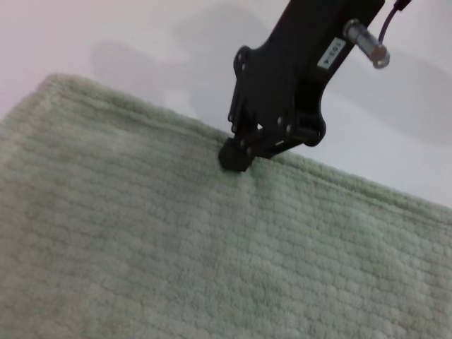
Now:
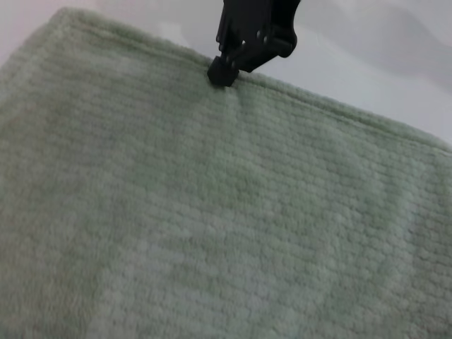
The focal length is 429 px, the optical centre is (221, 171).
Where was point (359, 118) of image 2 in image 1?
[395, 200]
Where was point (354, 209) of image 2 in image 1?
[396, 323]
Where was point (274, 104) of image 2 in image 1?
[294, 185]
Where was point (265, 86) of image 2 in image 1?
[283, 162]
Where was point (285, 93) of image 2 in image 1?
[307, 171]
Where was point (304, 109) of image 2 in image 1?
[329, 191]
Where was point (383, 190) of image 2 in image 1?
[429, 295]
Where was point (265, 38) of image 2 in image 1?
[288, 127]
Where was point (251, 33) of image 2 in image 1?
[270, 118]
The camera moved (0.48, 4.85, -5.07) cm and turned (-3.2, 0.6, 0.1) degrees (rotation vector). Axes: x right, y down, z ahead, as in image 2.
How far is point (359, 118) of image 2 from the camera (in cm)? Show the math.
Match in image 1: (395, 200)
Lens distortion: small
With the camera's turn undone = (395, 200) rotated by (3.2, -0.6, -0.1) degrees = (389, 176)
Disparity in y = 176 - 118 = 58 px
Pixels from centre = 176 - 171 = 5 px
Depth = (focal length × move down - pixels from centre × move ahead) / disparity = (429 × 4.85 - 5 × (-5.07)) / 58 = (2080.65 - (-25.35)) / 58 = 2106 / 58 = 36.3 cm
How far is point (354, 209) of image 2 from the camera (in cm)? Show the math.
Match in image 1: (396, 323)
Lens distortion: small
With the camera's turn undone = (396, 323) rotated by (3.2, -0.6, -0.1) degrees = (388, 296)
Disparity in y = 296 - 209 = 87 px
Pixels from centre = 296 - 171 = 125 px
Depth = (focal length × move down - pixels from centre × move ahead) / disparity = (429 × 4.85 - 125 × (-5.07)) / 87 = (2080.65 - (-633.75)) / 87 = 2714.4 / 87 = 31.2 cm
